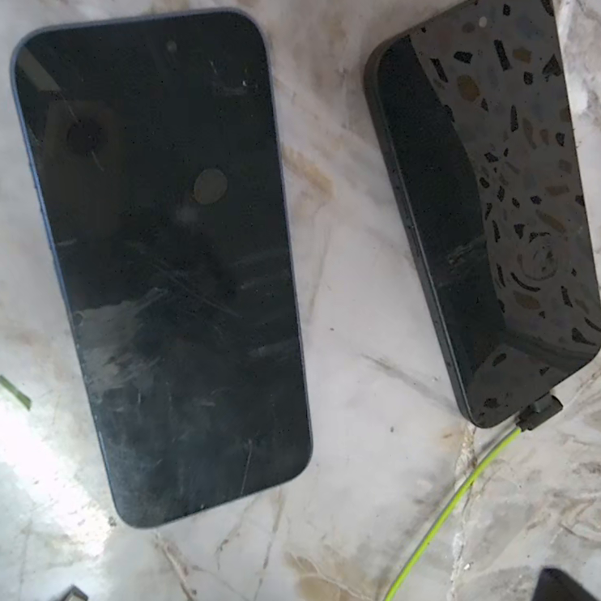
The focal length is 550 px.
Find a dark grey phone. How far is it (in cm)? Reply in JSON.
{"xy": [145, 100], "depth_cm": 15.1}
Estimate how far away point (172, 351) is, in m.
0.171
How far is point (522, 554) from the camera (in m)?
0.254
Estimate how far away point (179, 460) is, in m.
0.181
